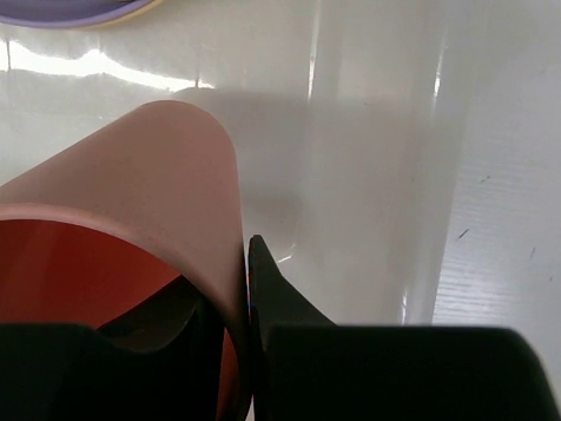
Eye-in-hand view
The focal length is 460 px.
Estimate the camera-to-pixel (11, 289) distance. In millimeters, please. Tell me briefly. Pixel (11, 289) lies at roughly 132 mm from the camera.
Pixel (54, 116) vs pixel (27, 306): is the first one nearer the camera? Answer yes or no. no
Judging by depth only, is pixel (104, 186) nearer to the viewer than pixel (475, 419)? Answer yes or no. no
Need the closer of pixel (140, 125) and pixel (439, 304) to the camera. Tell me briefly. Of pixel (140, 125) and pixel (439, 304), the lower depth value goes to pixel (140, 125).
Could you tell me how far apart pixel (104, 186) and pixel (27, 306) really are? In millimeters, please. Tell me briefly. Pixel (27, 306) lies at a distance from pixel (104, 186) of about 65 mm.
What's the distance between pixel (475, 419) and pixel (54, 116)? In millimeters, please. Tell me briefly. The segment joining pixel (475, 419) and pixel (54, 116) has a length of 277 mm.
